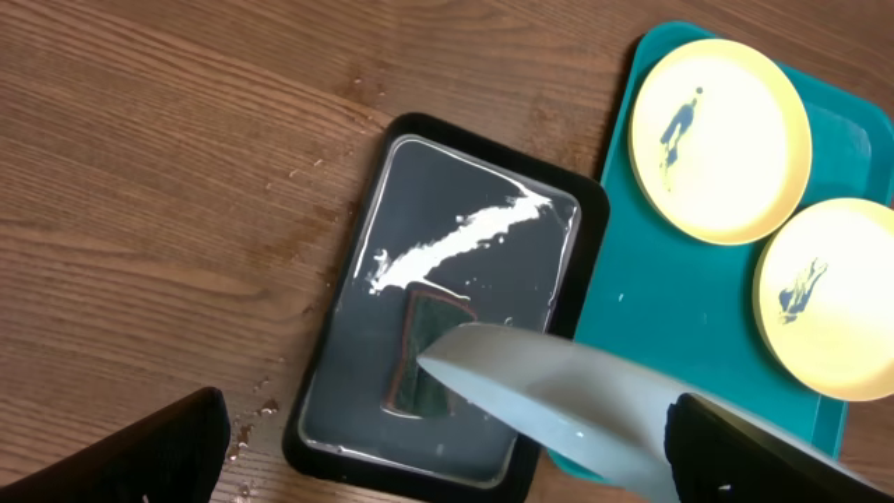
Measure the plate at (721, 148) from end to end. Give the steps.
Actual size ≈ 18.3 cm
Edge pixels: (720, 39), (720, 243)
Size in the image = 243 - 39 = 204 px
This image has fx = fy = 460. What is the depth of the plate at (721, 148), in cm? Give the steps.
Distance = focal length · actual size / size in the image = 460 · 18.3 / 204 = 41.3 cm
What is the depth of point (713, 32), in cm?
43.0
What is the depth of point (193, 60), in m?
0.34
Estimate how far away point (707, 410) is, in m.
0.08
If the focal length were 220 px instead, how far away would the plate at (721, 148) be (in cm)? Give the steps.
Distance = focal length · actual size / size in the image = 220 · 18.3 / 204 = 19.7 cm
